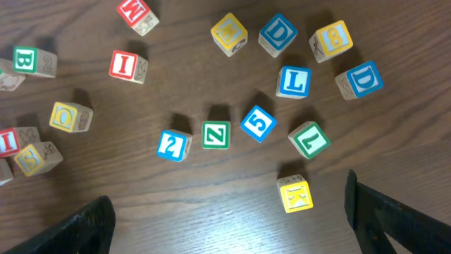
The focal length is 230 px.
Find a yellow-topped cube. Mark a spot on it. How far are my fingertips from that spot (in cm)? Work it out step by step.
Where the fingertips would meet: at (222, 210), depth ≈ 9.5 cm
Yellow-topped cube: at (229, 32), depth ≈ 25.0 cm
Forward = object depth − fingertip depth = 25.0 − 9.5 = 15.5 cm
Right of the fingertips ≈ 0.7 cm
Down from the fingertips ≈ -13.7 cm
Distance = √(forward² + right² + down²) = √(15.5² + 0.7² + (-13.7)²) = 20.7 cm
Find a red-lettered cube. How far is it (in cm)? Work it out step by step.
Location: (129, 64)
Edges: (126, 80), (131, 53)
Apparent size = √((131 − 126)² + (80 − 53)²) = 27 px
True size ≈ 3.1 cm
Distance = focal length × true size / apparent size = 230 × 3.1 / 27 = 26.4 cm
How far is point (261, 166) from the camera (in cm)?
28.1
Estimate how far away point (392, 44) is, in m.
0.27
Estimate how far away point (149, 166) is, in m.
0.29
